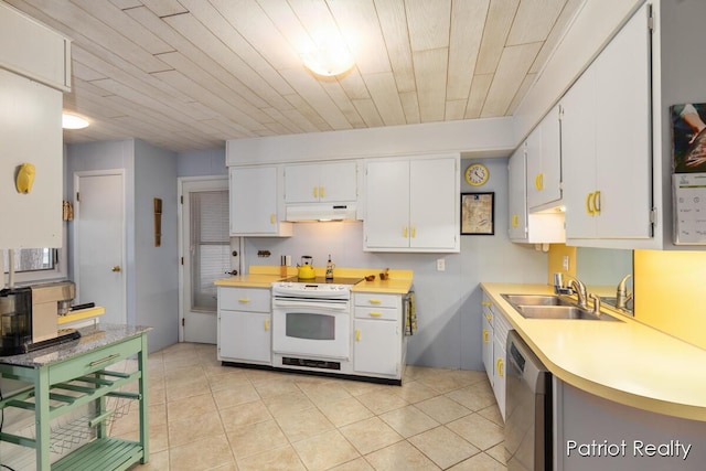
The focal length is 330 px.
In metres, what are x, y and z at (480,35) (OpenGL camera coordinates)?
(0.69, 1.08, -1.81)

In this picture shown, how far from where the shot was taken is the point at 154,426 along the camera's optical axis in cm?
245

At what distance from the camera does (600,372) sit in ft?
3.95

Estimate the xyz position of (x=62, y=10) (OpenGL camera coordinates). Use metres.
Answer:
(-1.40, 1.08, -1.61)

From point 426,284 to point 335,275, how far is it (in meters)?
1.00

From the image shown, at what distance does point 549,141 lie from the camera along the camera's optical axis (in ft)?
7.00

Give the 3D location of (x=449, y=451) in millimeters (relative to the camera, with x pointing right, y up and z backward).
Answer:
(618, -1385, -2145)

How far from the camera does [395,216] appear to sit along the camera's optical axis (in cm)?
336

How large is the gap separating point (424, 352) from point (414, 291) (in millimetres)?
651

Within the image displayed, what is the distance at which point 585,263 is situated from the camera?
8.15ft

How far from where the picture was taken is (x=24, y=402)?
161 centimetres

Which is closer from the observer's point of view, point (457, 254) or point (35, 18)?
point (35, 18)

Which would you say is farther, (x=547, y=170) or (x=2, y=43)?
(x=547, y=170)

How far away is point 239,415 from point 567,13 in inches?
129

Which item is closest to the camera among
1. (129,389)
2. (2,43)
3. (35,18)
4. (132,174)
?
(2,43)

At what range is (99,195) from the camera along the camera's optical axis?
387 centimetres

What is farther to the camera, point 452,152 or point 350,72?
point 452,152

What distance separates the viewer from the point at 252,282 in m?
3.48

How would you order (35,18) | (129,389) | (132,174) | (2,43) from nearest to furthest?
(2,43)
(35,18)
(129,389)
(132,174)

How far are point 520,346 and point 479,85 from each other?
1.80m

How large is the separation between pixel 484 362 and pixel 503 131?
85.4 inches

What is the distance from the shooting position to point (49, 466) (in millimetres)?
1474

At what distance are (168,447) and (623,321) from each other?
9.53 ft
